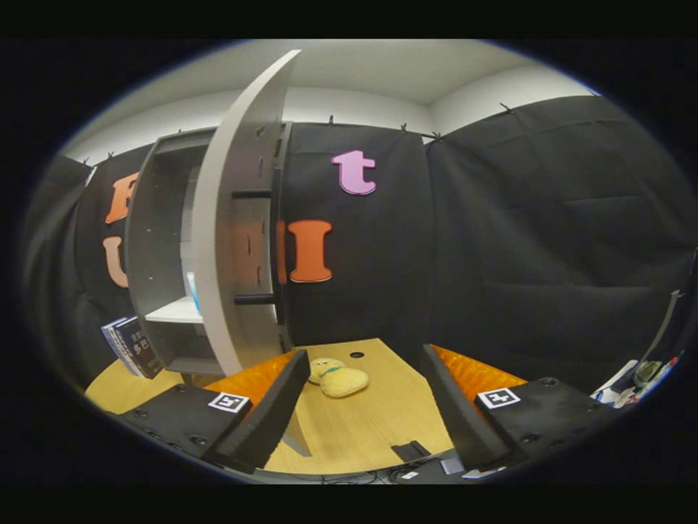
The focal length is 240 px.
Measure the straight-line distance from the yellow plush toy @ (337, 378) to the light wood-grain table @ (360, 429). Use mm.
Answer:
188
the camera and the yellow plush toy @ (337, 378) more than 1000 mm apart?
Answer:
no
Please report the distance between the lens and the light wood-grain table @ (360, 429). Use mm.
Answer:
403
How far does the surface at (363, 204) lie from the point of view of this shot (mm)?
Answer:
1081
